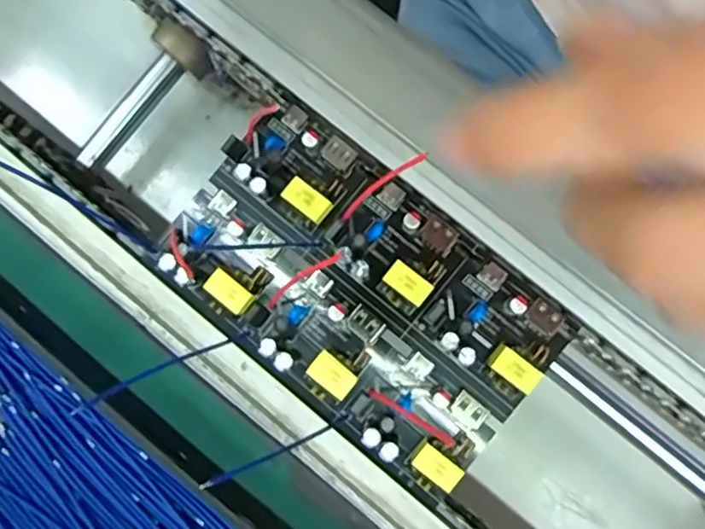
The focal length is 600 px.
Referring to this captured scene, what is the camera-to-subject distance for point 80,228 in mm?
248

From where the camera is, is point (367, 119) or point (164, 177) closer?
point (367, 119)

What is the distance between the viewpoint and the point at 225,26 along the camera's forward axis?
254 millimetres

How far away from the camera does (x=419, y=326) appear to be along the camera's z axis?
0.794 ft

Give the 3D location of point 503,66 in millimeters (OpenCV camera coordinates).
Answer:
(92, -120, 364)

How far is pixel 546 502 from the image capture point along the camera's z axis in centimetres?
33.4

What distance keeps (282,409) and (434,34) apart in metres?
0.289

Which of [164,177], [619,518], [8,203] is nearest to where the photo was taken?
[8,203]

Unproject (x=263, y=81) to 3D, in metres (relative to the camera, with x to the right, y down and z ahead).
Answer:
(-0.038, -0.079, 0.258)

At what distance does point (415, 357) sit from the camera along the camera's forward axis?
239mm

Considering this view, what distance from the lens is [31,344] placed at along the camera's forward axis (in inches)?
8.94

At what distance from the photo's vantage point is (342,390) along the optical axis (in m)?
0.228

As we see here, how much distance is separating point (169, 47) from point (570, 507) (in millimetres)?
334

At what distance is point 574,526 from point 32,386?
0.924 feet

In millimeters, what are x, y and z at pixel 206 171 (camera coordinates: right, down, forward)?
(-87, -56, 360)

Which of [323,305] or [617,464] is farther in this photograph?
[617,464]

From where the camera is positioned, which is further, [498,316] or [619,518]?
[619,518]

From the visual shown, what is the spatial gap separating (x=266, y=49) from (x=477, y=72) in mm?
180

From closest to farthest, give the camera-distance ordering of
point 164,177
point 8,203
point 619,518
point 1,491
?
point 1,491, point 8,203, point 619,518, point 164,177

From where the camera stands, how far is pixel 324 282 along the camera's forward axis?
244 millimetres

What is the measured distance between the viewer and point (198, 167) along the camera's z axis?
36.1 centimetres

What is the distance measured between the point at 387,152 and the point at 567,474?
0.213 meters

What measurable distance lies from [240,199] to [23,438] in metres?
0.121
